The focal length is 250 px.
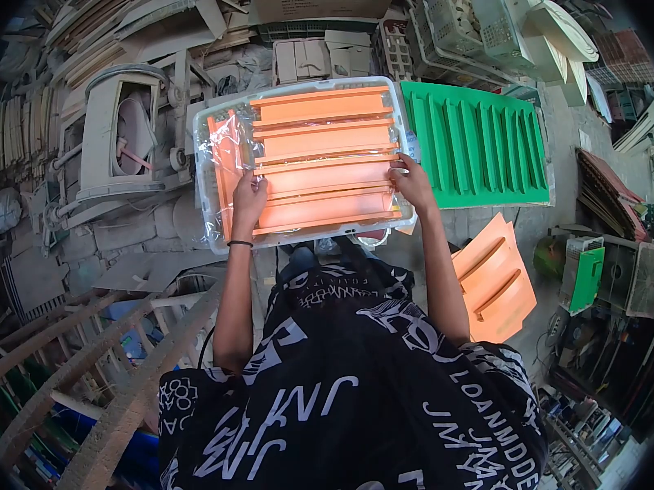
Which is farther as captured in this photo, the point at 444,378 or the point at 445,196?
the point at 445,196

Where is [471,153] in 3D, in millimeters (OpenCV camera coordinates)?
(440, -281, 638)

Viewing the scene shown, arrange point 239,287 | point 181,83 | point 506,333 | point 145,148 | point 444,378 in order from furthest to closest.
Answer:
point 506,333
point 181,83
point 145,148
point 239,287
point 444,378

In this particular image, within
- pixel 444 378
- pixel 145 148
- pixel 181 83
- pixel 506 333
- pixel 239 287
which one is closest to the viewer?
pixel 444 378

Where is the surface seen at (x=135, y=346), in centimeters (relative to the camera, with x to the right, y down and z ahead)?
(-111.2, 58.8, 106.2)

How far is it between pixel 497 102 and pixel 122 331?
150.2 cm

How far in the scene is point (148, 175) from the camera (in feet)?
1.89

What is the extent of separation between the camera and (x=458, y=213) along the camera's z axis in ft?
4.29

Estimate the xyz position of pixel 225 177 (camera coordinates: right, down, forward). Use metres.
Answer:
(-0.238, -0.160, 0.543)

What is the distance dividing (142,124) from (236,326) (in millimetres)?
678

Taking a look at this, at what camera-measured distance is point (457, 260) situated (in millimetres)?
848

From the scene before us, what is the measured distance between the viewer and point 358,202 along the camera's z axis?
0.52m

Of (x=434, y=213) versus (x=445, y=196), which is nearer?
(x=434, y=213)

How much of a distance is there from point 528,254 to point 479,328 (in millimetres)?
955

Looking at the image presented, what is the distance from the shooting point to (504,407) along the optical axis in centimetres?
16.0

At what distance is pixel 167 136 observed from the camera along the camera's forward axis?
1.13 meters

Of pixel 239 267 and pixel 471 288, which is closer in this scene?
pixel 239 267

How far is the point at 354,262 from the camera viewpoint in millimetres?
444

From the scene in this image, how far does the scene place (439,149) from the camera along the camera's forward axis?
24.99 inches

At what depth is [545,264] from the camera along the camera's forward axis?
3.989 feet

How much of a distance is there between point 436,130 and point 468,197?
0.22 metres

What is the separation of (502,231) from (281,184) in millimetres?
859

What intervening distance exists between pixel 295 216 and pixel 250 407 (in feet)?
1.29
